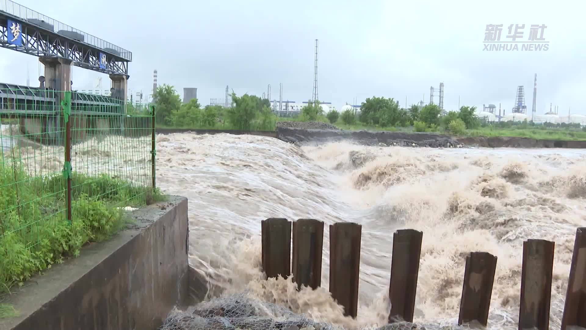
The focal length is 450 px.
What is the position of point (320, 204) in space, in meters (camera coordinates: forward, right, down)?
(12.63, 0.78, 1.13)

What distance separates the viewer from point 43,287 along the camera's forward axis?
109 inches

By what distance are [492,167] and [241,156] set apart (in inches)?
394

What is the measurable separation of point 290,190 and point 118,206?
839cm

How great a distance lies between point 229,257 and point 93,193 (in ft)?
6.63

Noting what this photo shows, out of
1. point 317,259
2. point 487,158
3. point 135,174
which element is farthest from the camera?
point 487,158

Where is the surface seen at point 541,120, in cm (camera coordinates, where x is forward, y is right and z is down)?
(7881, 4394, -789)

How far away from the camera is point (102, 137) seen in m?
5.13

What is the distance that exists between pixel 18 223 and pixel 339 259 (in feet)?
10.7

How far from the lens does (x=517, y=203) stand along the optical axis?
11.6 metres

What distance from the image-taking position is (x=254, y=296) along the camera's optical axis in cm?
514

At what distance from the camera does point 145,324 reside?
13.5 ft

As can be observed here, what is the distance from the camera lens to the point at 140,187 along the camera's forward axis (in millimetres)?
5273

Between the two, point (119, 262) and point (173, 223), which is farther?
point (173, 223)

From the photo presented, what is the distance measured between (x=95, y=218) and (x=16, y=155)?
1.29 metres

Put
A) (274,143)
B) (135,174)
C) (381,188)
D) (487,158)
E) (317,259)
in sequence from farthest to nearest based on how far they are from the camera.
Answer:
(274,143) → (487,158) → (381,188) → (135,174) → (317,259)

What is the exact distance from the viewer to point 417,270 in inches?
198

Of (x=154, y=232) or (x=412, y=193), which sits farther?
(x=412, y=193)

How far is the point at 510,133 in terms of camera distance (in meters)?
49.0

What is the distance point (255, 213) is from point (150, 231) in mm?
4535

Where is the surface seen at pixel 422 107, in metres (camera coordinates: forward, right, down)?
(61.72, 17.96, -8.00)

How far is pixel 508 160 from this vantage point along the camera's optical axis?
16422 mm

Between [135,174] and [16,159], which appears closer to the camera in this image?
[16,159]
